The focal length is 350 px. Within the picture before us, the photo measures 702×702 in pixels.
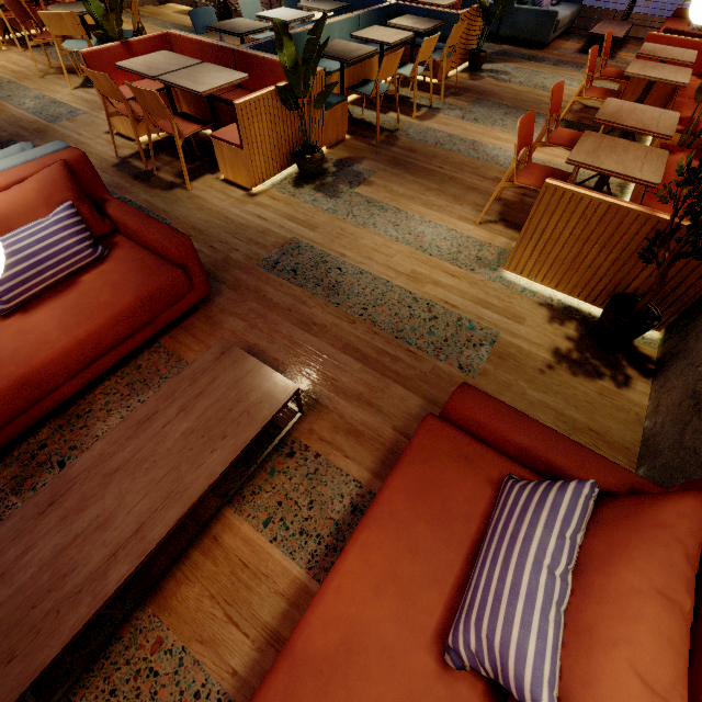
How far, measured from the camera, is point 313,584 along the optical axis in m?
1.65

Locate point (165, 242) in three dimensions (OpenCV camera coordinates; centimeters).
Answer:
(-118, -68, 222)

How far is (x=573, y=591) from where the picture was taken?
105 centimetres

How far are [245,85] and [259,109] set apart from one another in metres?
1.42

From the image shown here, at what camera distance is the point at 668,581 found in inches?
38.5

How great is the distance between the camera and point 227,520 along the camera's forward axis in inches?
71.0

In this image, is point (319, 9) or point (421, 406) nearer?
point (421, 406)

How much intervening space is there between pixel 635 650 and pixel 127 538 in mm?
1748

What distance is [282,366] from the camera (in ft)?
7.80

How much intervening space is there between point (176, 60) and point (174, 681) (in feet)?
17.1

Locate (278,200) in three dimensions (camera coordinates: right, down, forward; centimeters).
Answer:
(-75, -155, 361)

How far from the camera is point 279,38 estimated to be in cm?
309

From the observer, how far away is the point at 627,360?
249 centimetres

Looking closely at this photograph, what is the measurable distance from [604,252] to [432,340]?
1338 millimetres

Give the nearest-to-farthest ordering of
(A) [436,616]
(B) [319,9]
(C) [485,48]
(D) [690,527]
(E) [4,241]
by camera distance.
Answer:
1. (D) [690,527]
2. (A) [436,616]
3. (E) [4,241]
4. (B) [319,9]
5. (C) [485,48]

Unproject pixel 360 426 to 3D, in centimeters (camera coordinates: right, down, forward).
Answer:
(6, 46, 213)

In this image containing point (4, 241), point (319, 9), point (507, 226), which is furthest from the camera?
point (319, 9)

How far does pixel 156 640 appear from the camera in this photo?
4.97 ft

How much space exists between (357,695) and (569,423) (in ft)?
6.02

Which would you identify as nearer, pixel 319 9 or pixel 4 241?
pixel 4 241

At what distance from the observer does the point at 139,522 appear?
1497mm

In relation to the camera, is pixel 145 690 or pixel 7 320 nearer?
pixel 145 690

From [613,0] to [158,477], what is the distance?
30761 mm
